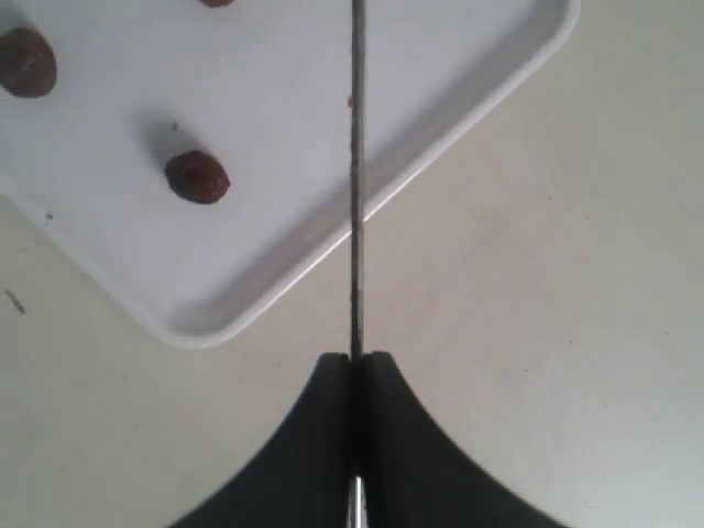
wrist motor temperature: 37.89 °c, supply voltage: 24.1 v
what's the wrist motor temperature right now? the wrist motor is at 37.89 °c.
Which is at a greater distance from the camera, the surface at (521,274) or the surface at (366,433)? the surface at (521,274)
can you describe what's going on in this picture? a white tray with rounded corners sits on a pale beige surface, with some dark reddish-brown lumps and a few small crumbs in it. black gripper fingers reach in from the bottom edge.
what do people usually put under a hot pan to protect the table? a trivet
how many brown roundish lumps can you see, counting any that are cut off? three
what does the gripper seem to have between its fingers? a thin metal rod
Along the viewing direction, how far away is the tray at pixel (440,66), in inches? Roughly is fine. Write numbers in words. ten inches
